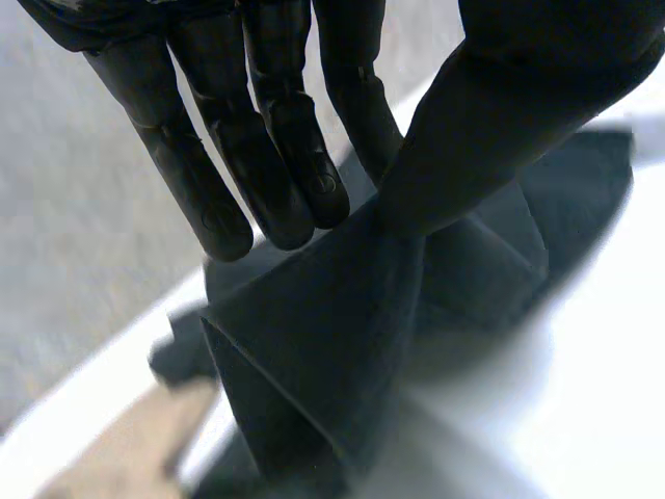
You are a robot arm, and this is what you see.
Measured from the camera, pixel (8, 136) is 0.566 m away.
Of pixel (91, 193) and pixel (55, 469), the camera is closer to pixel (55, 469).
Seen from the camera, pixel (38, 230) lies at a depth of 0.607 m.
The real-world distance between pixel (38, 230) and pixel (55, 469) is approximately 0.350 m.
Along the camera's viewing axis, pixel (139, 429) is 0.399 m out.
